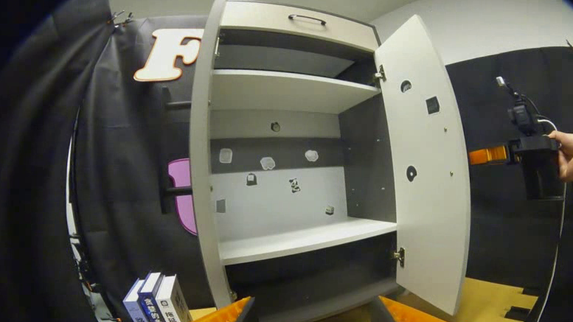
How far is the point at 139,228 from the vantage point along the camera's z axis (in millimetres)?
652

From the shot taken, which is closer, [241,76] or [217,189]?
[241,76]

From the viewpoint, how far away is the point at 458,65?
104.6 centimetres

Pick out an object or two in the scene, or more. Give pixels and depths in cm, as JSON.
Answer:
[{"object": "cabinet", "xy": [292, 172], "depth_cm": 79.1}]

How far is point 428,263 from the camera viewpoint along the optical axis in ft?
1.438

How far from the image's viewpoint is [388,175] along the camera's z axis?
0.624 m

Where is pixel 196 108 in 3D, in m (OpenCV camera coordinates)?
(-0.080, -0.055, 0.197)

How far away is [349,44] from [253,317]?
76.0cm

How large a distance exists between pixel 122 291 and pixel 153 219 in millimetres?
319

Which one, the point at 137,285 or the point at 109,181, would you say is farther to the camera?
the point at 109,181

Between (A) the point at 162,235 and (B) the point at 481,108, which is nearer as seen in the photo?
(A) the point at 162,235

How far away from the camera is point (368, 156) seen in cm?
71.9

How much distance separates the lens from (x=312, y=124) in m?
0.849

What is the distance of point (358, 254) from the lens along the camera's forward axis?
2.424ft

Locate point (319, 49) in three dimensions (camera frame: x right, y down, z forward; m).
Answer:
(0.090, -0.403, 0.658)

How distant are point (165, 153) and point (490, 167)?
4.734ft

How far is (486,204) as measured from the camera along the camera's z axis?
32.97 inches

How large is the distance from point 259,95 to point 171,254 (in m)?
0.643
